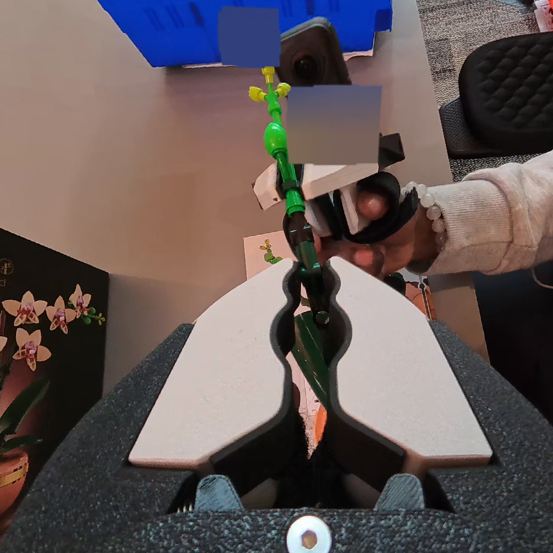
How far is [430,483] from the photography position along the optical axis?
0.06m

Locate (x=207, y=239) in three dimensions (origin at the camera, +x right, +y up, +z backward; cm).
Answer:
(-7.0, 3.8, -40.1)

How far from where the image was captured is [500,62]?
0.36 metres

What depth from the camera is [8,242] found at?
0.30 meters

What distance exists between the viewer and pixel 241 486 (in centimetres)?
7.1

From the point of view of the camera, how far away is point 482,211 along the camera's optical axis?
26.9 centimetres

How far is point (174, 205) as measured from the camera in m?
0.42

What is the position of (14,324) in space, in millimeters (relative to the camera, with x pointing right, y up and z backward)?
(-195, -38, -296)

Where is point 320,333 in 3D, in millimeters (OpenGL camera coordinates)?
(19, -23, -145)

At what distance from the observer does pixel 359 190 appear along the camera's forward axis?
0.19 meters

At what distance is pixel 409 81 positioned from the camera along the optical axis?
0.40 meters

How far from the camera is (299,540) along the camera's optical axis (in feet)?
0.17
